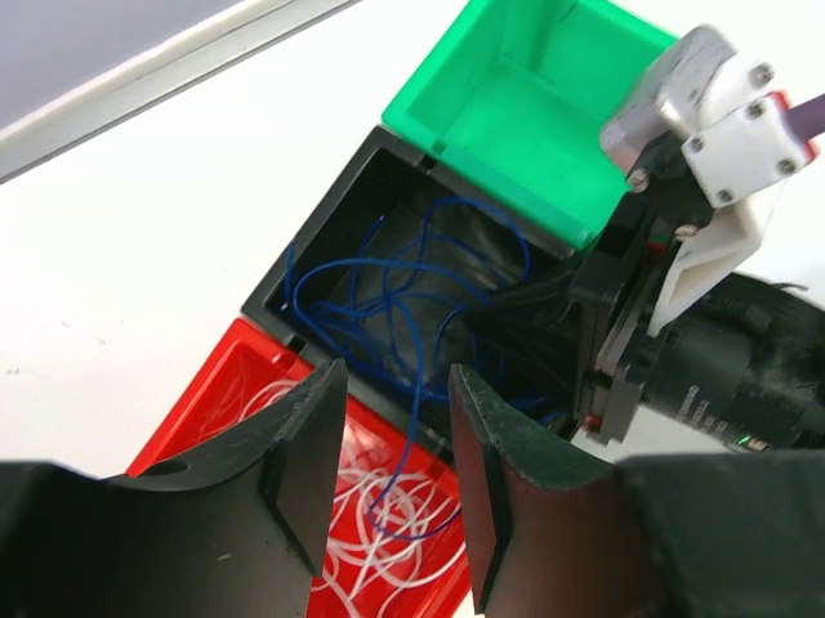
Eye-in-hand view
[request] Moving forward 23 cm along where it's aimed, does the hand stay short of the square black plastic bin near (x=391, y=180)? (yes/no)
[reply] no
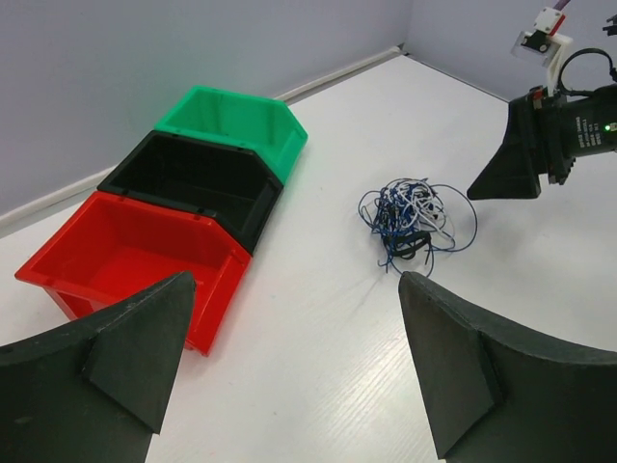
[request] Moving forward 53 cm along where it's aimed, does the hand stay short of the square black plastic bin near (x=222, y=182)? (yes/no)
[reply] no
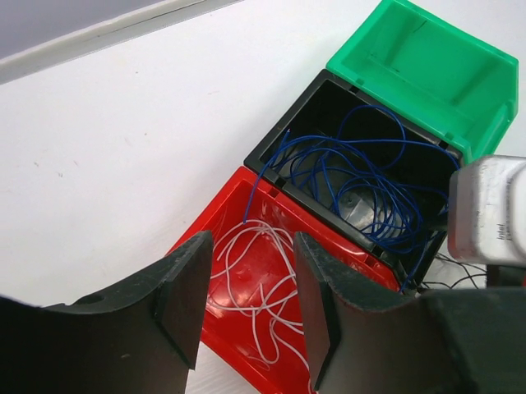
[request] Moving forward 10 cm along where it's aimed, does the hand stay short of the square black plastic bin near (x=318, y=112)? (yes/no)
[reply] yes
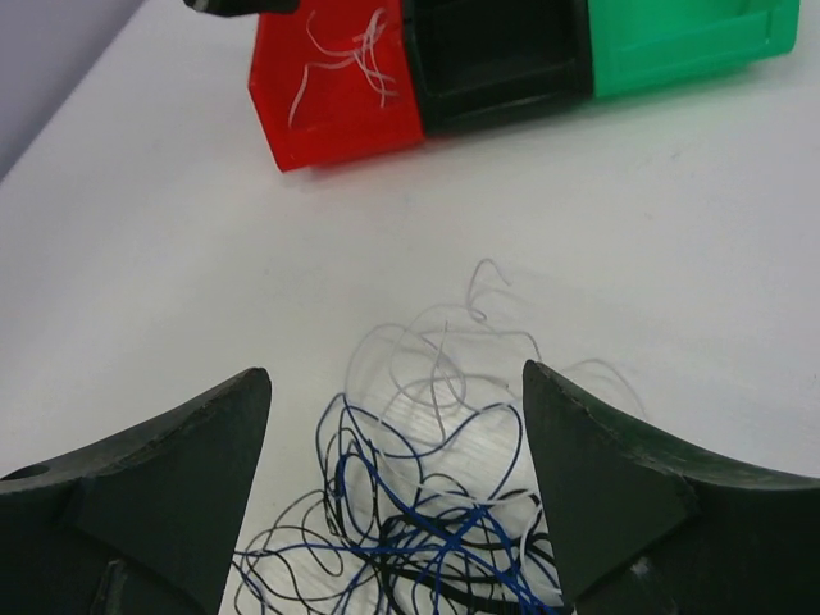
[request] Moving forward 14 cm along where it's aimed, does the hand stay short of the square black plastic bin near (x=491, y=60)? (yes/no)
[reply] yes
